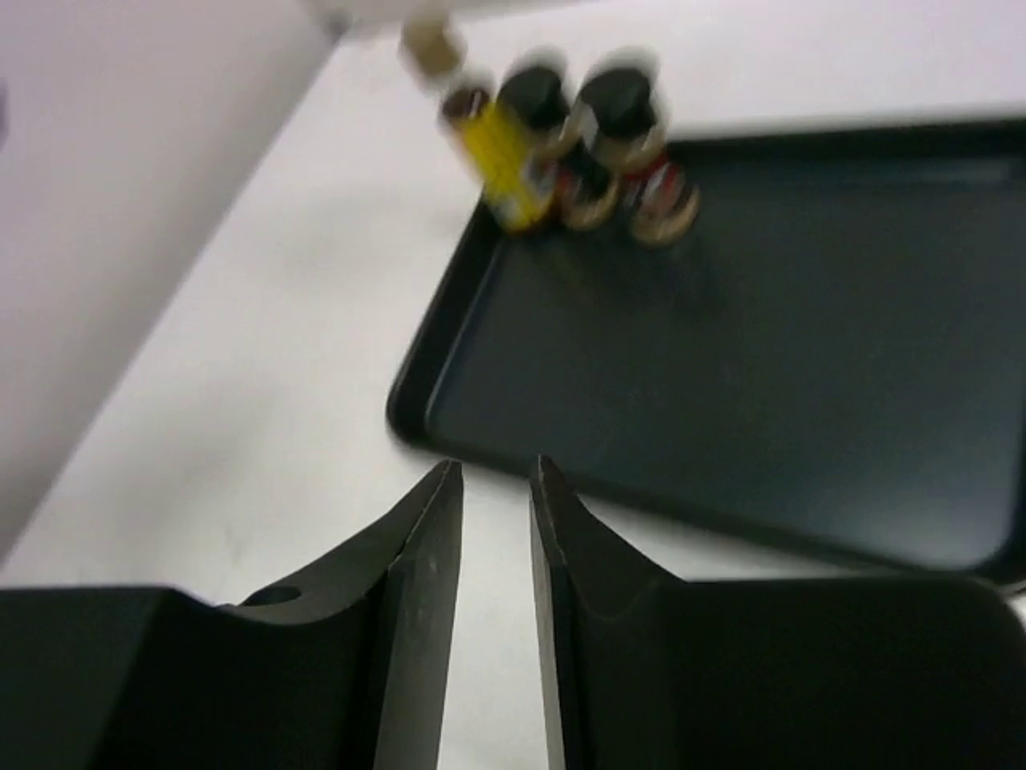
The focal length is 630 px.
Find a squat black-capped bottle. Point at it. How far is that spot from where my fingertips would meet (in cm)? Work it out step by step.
Where the fingertips would meet: at (494, 472), depth ≈ 14.9 cm
Squat black-capped bottle: at (561, 132), depth ≈ 36.1 cm
Forward = object depth − fingertip depth = 36.1 − 14.9 = 21.2 cm
Right of the fingertips ≈ 3.1 cm
Down from the fingertips ≈ -16.8 cm
Total distance = √(forward² + right² + down²) = √(21.2² + 3.1² + (-16.8)²) = 27.2 cm
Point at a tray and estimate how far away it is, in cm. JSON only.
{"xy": [795, 377], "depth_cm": 31.5}
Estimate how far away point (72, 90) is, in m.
0.59
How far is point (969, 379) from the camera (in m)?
0.28
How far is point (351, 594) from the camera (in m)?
0.07
